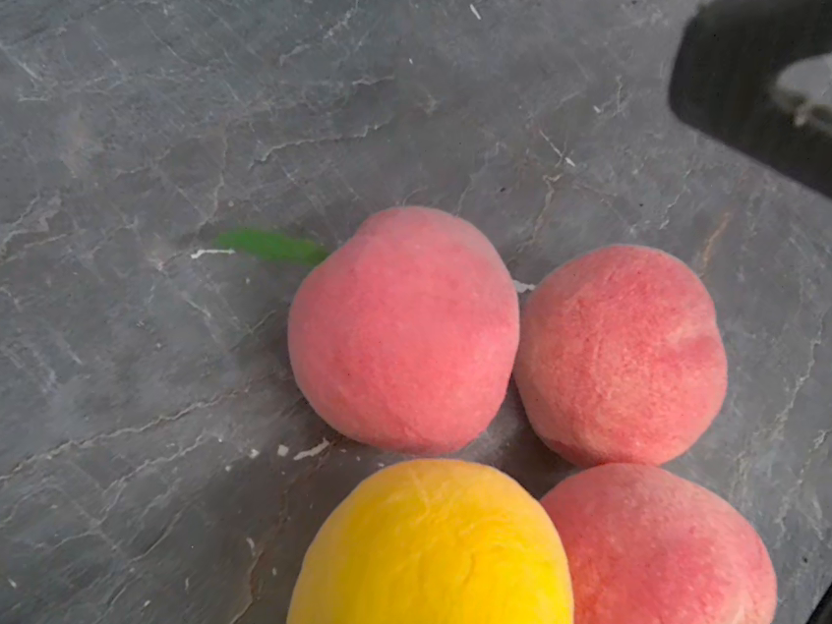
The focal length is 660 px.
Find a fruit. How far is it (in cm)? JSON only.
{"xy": [431, 602], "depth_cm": 14.6}
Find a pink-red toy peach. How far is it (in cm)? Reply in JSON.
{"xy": [674, 578], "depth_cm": 18.2}
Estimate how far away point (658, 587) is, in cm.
18.2
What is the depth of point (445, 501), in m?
0.160
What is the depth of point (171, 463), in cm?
20.3
